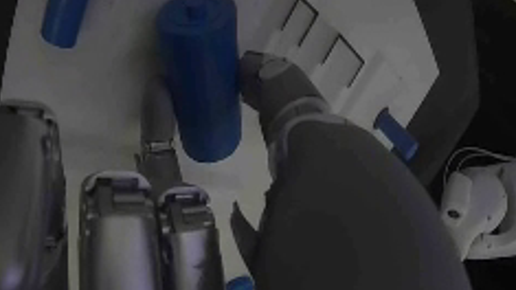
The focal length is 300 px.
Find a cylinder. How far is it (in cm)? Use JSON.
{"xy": [196, 29], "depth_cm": 10.7}
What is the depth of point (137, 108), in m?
0.142
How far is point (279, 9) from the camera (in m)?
0.152
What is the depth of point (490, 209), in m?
0.324
